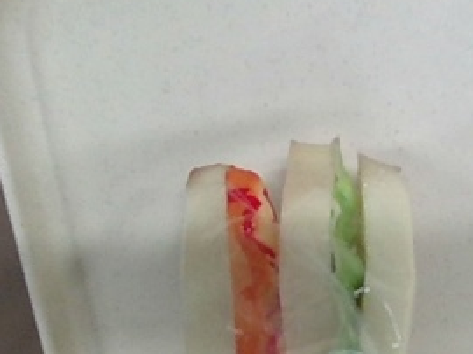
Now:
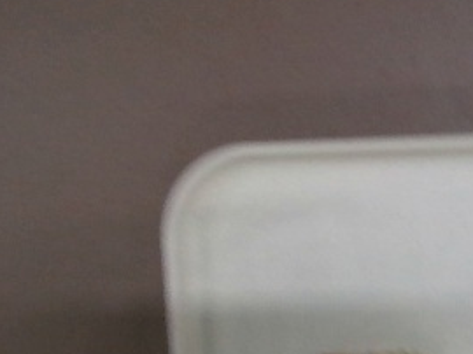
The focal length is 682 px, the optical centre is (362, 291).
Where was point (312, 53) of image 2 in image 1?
out of view
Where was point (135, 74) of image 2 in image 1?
out of view
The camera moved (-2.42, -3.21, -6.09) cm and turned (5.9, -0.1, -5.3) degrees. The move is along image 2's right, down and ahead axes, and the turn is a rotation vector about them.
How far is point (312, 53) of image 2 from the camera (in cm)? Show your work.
Same point in image 1: out of view, so can't triangulate
Depth by eye: about 24.5 cm
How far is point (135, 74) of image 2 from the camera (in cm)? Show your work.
Same point in image 1: out of view, so can't triangulate
Depth by eye: about 25.3 cm
